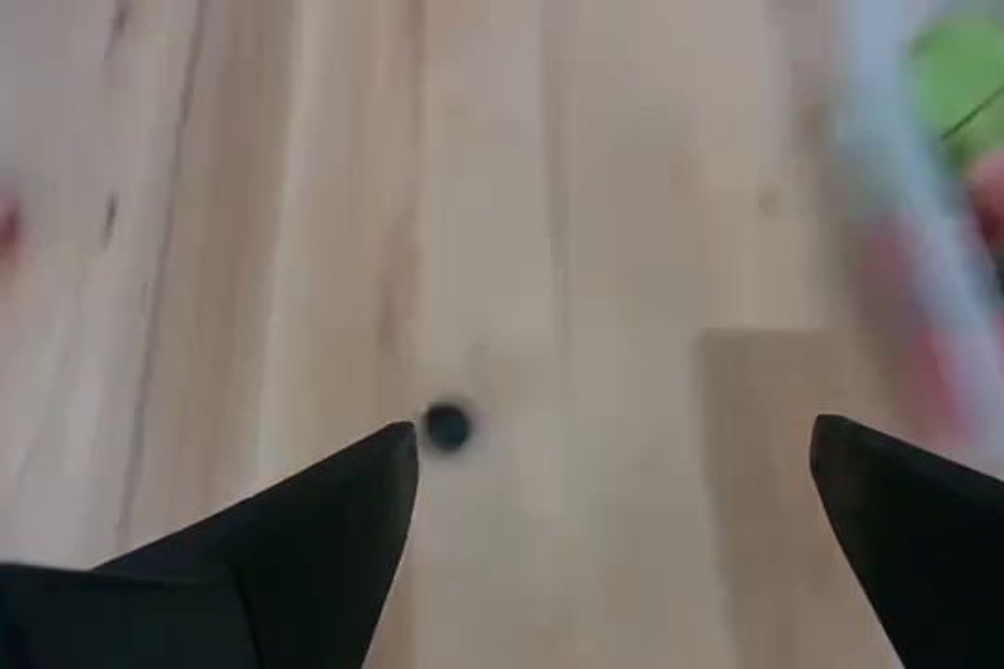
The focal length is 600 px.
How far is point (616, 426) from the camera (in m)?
0.185
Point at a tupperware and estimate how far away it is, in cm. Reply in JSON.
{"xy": [997, 240], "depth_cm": 19.1}
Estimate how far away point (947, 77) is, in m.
0.203
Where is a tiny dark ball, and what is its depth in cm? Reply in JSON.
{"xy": [447, 428], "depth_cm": 17.8}
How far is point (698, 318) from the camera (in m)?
0.199
